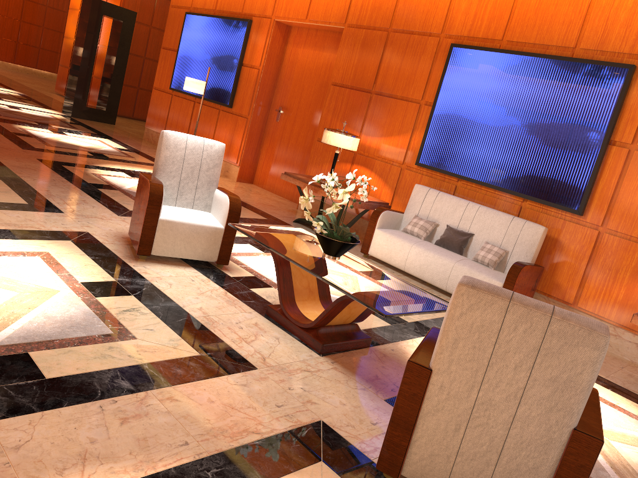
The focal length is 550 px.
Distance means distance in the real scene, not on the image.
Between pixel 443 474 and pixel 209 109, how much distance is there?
27.4 ft

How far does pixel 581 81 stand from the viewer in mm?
5358

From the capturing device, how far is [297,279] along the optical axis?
3854 millimetres

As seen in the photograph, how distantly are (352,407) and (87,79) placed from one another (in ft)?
35.7

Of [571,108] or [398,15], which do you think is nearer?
[571,108]

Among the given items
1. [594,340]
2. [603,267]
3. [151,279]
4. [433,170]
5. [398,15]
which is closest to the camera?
[594,340]

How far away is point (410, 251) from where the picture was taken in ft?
19.0

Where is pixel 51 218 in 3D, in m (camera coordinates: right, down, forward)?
(-2.24, 0.02, 4.61)

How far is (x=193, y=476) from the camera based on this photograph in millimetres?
2058

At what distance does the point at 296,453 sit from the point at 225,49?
8116 millimetres

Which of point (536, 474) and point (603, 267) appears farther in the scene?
point (603, 267)

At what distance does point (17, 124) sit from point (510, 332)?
910 cm

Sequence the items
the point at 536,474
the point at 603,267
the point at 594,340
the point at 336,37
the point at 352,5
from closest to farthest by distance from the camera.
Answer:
the point at 594,340
the point at 536,474
the point at 603,267
the point at 352,5
the point at 336,37

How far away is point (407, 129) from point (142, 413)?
517 centimetres

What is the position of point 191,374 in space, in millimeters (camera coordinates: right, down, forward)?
(-637, 792, 2762)

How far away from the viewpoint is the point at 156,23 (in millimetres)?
14327

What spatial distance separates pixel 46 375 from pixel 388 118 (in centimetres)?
538

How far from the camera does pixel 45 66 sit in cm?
2171

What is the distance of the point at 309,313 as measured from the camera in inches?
148

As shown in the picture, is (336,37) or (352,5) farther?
(336,37)

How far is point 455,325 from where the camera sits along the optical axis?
6.85ft

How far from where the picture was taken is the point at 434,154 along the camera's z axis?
644cm

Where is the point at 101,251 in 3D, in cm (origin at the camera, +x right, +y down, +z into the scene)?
(-164, 26, 416)
